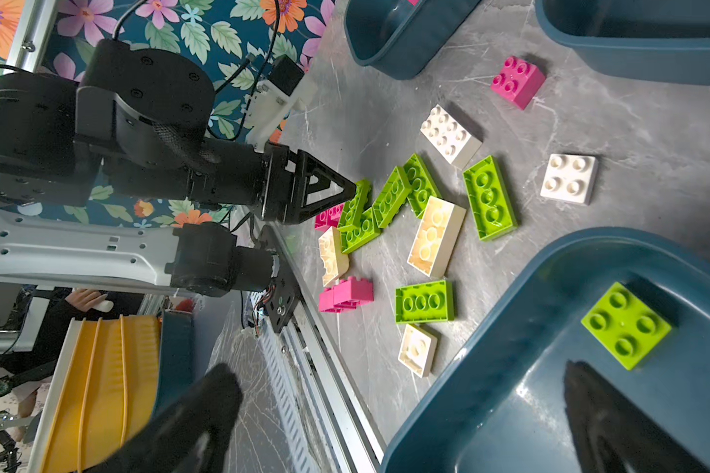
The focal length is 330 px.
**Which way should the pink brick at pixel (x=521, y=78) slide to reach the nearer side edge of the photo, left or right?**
Right.

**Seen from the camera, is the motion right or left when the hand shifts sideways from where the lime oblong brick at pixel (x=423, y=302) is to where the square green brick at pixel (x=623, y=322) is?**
Right.

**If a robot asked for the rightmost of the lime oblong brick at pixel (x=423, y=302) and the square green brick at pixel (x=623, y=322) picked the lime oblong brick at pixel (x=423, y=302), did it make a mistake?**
Yes.

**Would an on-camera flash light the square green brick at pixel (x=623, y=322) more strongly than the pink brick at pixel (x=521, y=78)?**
Yes.

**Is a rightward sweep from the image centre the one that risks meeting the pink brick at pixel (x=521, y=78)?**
Yes.

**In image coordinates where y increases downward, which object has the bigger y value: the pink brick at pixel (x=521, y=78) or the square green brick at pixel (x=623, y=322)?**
The square green brick.

